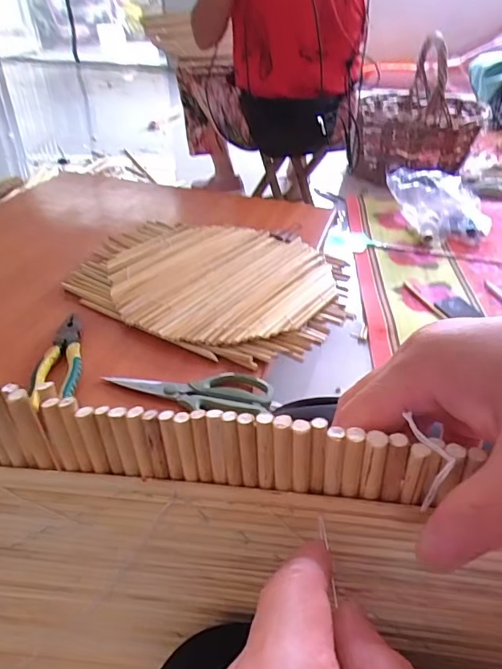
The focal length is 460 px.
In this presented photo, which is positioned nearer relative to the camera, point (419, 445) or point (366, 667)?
point (366, 667)

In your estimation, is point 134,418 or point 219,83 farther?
point 219,83

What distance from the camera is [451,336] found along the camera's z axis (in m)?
0.172

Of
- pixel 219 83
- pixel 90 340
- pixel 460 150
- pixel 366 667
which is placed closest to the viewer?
pixel 366 667

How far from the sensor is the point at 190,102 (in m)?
1.364

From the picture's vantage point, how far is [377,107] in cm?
177.9

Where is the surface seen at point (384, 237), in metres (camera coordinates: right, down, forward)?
(0.395, -0.288, 1.375)

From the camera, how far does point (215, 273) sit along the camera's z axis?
28.78 inches

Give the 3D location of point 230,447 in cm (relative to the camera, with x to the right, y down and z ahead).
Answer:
(-0.8, 4.5, 18.5)

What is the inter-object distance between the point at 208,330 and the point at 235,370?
69mm

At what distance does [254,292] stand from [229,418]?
1.711 ft

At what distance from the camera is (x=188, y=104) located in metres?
1.376

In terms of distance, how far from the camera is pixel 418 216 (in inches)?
52.72

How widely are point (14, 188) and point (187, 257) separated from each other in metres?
1.031

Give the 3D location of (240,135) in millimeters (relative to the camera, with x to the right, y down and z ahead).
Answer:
(-26, -519, 1210)

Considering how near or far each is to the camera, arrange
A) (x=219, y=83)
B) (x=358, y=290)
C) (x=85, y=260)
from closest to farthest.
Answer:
(x=85, y=260), (x=358, y=290), (x=219, y=83)

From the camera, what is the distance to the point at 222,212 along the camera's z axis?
100.2cm

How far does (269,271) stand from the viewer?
74.4 cm

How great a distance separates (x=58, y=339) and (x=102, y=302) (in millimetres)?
94

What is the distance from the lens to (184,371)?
22.86 inches

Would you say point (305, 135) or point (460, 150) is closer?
point (305, 135)

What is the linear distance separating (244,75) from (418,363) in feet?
3.837

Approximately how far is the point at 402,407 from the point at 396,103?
6.395 ft
